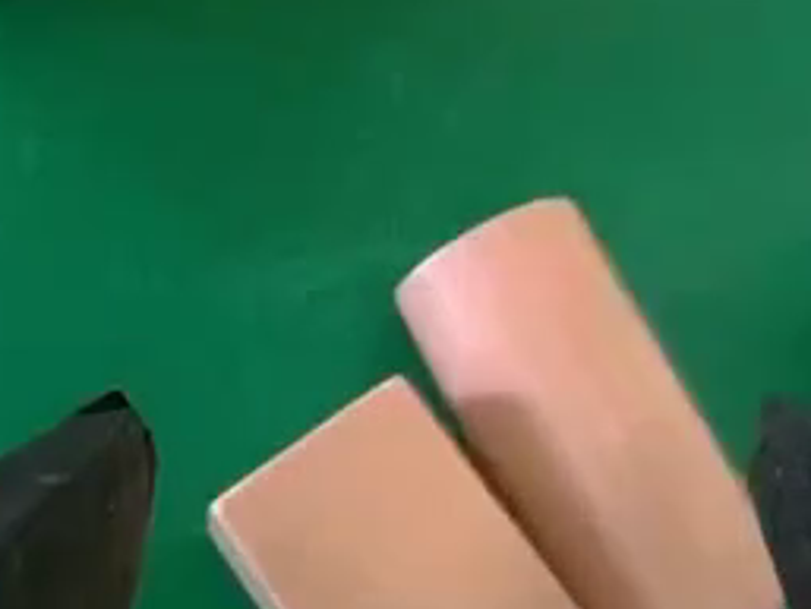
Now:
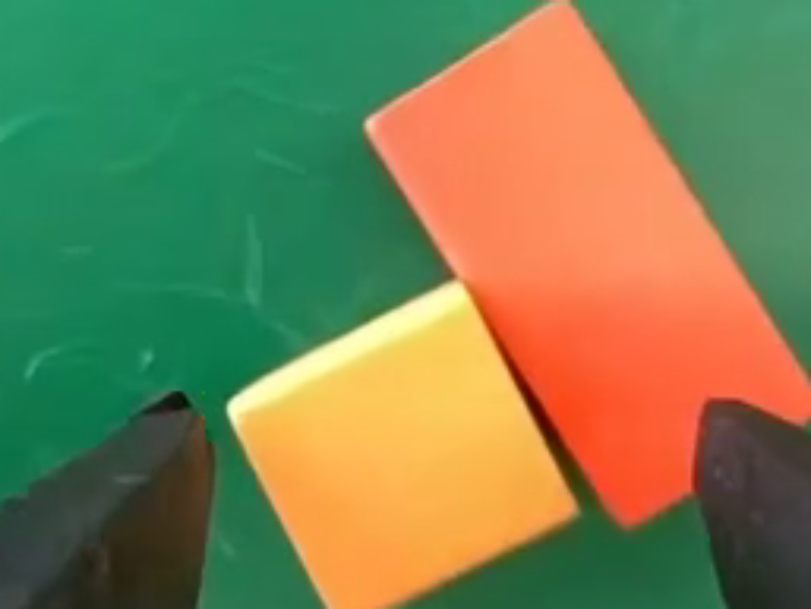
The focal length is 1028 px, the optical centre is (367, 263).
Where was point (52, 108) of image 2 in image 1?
out of view
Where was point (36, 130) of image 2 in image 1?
out of view
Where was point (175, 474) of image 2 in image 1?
on the gripper
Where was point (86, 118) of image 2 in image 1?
out of view
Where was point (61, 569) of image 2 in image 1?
on the gripper
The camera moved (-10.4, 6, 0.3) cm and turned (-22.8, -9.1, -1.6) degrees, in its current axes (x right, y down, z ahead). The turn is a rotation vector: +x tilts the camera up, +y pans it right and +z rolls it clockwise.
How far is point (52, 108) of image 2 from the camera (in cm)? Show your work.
Match in image 1: out of view, so can't triangulate
Depth ~ 18.1 cm
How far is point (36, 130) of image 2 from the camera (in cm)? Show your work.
Match in image 1: out of view, so can't triangulate
Depth ~ 18.1 cm
